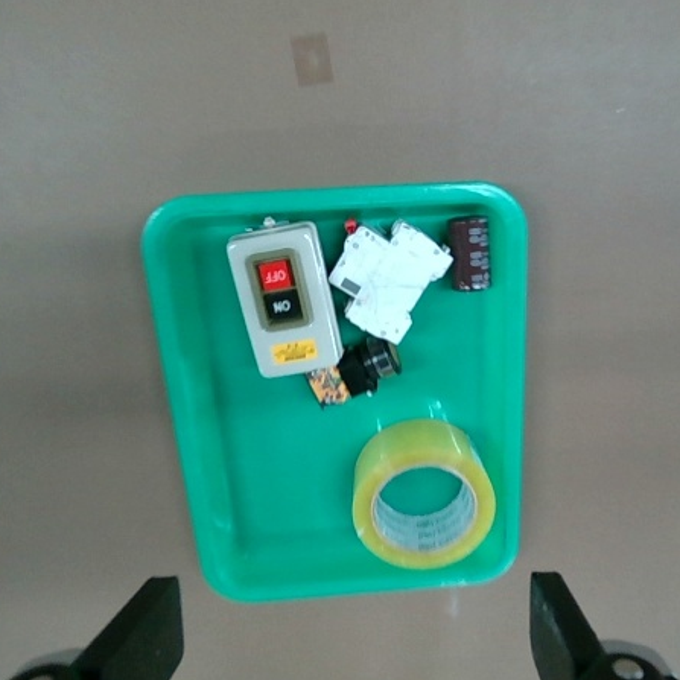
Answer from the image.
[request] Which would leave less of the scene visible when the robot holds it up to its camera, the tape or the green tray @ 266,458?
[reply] the green tray
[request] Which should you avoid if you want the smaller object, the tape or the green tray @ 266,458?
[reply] the green tray
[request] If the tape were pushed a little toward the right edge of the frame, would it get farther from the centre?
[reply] yes
